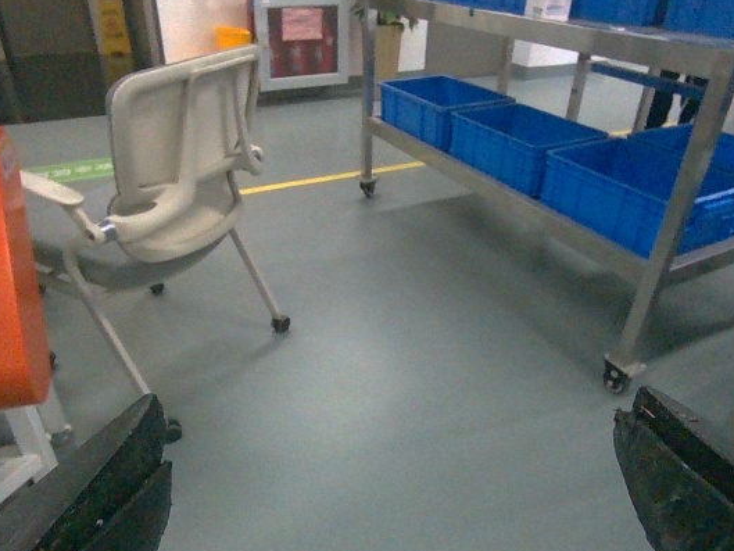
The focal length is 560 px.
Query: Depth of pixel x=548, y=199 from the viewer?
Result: roughly 1.68 meters
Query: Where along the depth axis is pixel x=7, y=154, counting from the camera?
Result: roughly 0.86 meters
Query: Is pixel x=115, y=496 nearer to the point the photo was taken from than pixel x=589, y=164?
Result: yes
